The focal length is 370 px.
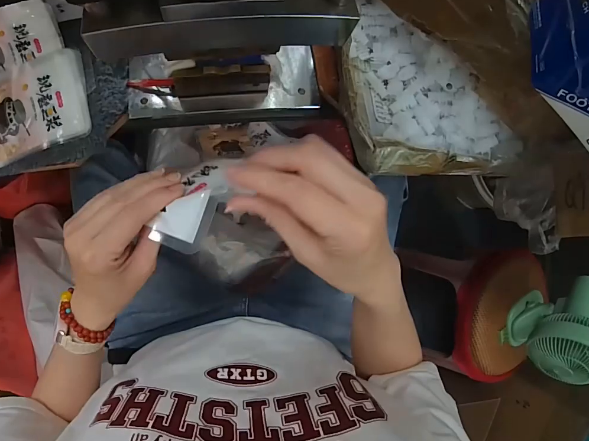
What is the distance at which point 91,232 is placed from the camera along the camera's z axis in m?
0.219

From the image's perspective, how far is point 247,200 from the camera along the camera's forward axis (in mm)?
215

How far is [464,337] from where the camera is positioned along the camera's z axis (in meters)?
0.772

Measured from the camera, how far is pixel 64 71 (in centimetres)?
33.1

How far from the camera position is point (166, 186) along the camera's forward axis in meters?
0.252

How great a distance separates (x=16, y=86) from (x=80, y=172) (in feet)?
0.649

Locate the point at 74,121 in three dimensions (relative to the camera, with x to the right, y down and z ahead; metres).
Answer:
(-0.242, -0.112, 0.343)

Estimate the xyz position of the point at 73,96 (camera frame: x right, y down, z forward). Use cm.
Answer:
(-24.5, -14.3, 33.9)

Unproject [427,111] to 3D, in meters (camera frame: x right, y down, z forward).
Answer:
(0.162, -0.120, 0.394)

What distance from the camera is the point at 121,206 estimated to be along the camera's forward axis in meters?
0.230

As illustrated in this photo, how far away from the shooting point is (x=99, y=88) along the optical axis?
0.355 m

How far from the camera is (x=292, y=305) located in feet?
1.830

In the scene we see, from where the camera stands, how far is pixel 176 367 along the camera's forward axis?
0.293m
